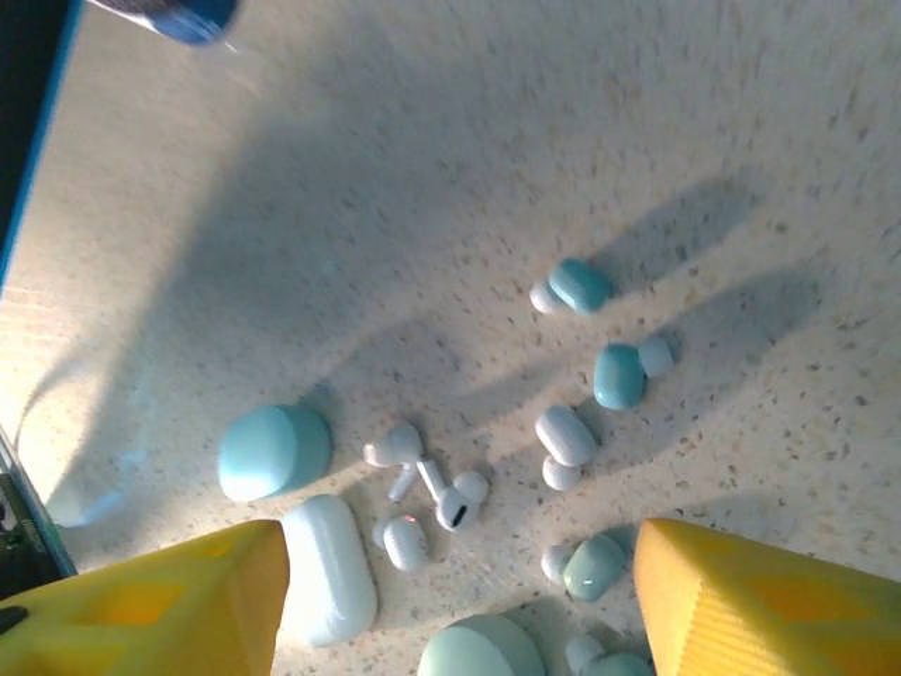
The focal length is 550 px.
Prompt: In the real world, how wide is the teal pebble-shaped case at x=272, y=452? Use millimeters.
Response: 39 mm

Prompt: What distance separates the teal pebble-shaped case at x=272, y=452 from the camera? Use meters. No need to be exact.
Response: 0.24 m

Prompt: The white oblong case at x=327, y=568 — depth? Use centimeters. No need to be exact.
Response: 22 cm

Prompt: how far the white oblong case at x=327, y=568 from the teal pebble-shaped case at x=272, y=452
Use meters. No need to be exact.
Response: 0.06 m

